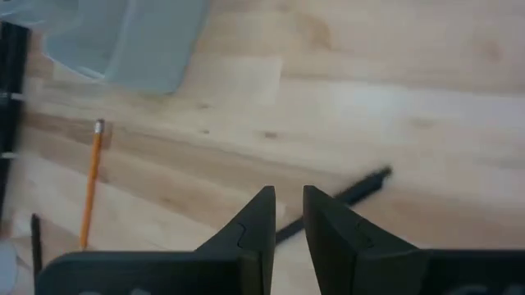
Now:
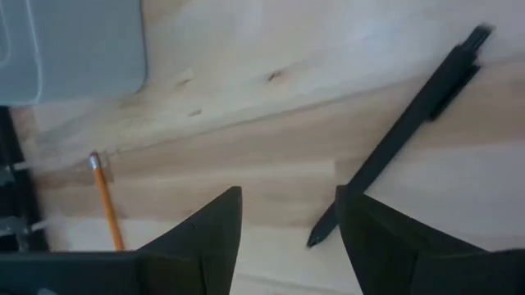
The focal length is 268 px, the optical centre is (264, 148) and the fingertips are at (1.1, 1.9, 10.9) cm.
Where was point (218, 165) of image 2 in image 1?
[204, 174]
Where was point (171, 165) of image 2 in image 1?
[167, 159]
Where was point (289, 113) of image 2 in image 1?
[270, 163]
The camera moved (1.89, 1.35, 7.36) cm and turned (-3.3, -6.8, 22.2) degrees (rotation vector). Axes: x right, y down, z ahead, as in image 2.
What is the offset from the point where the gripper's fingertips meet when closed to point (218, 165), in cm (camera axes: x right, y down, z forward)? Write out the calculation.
Same point in image 1: (204, 174)
Lens distortion: small
Without the rotation = (204, 174) rotated by (3.3, 6.8, -22.2) degrees = (247, 173)
Shift in x = 247 - 218 = 29 px
Pixels from centre = 247 - 264 = -17 px
Depth = (focal length × move right - pixels from centre × move ahead) / shift = (268 × 1.89 - (-17) × 7.36) / 29 = (506.52 - (-125.12)) / 29 = 631.64 / 29 = 21.8 cm
Right of the camera = (x - centre x) × depth / focal length = (218 - 264) × 21.8 / 268 = -3.7 cm
Down from the camera = (y - centre y) × depth / focal length = (165 - 148) × 21.8 / 268 = 1.4 cm
Offset = (right, down, depth) - fingertips = (-3.7, 1.4, 21.8) - (1.1, 1.9, 10.9) = (-4.8, -0.5, 10.9) cm
Between the fingers? no
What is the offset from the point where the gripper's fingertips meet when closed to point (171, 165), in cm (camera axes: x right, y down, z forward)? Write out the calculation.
Same point in image 1: (167, 159)
Lens distortion: small
Without the rotation = (167, 159) rotated by (3.3, 6.8, -22.2) degrees = (209, 172)
Shift in x = 209 - 171 = 38 px
Pixels from centre = 209 - 264 = -55 px
Depth = (focal length × move right - pixels from centre × move ahead) / shift = (268 × 1.89 - (-55) × 7.36) / 38 = (506.52 - (-404.8)) / 38 = 911.32 / 38 = 24.0 cm
Right of the camera = (x - centre x) × depth / focal length = (171 - 264) × 24.0 / 268 = -8.3 cm
Down from the camera = (y - centre y) × depth / focal length = (165 - 148) × 24.0 / 268 = 1.5 cm
Offset = (right, down, depth) - fingertips = (-8.3, 1.5, 24.0) - (1.1, 1.9, 10.9) = (-9.4, -0.4, 13.1) cm
Between the fingers? no
